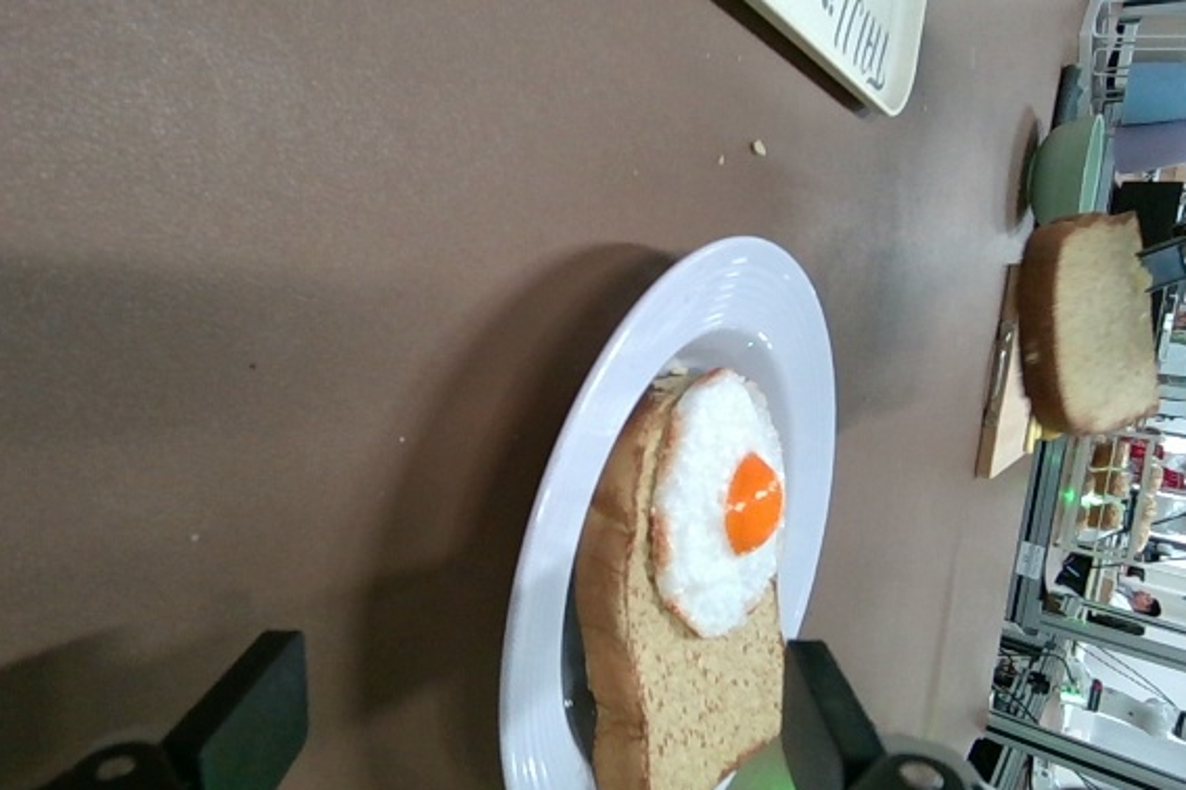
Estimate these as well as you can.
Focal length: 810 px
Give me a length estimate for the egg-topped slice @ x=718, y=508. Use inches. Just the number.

3.5

